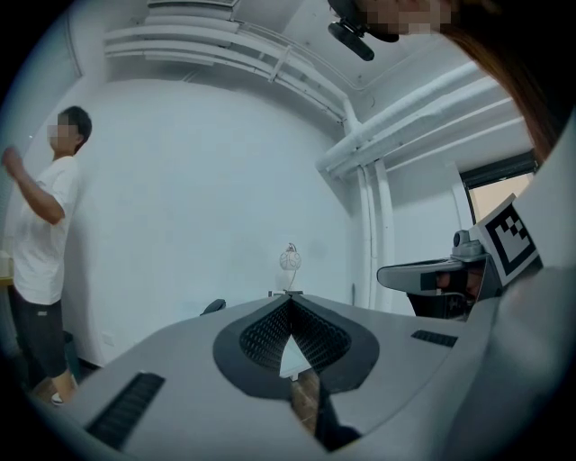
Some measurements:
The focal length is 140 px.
straight-line distance the white wall @ 180,198 to pixel 182,211:
3.3in
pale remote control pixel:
Can't see any pale remote control
